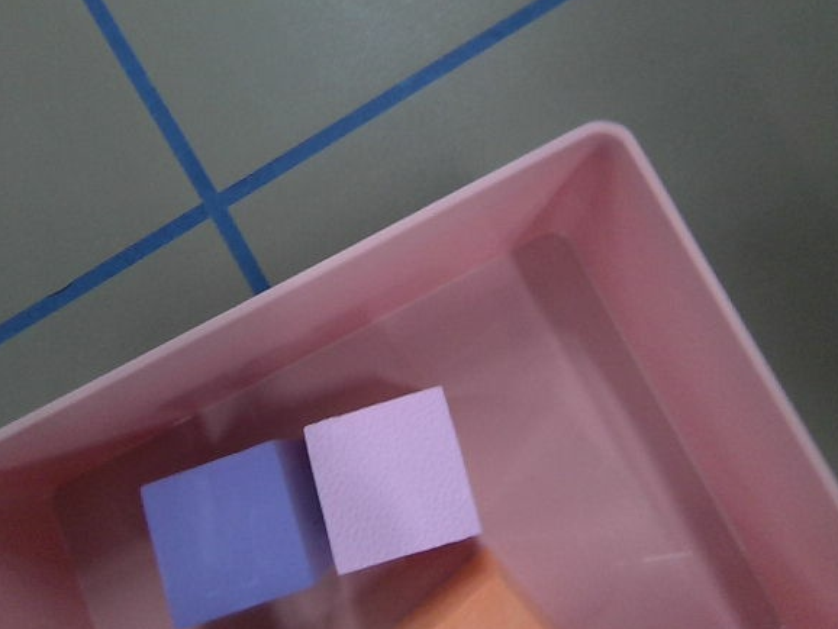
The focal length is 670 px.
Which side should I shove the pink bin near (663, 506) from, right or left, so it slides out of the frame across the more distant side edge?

right

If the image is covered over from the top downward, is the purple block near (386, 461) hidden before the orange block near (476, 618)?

yes

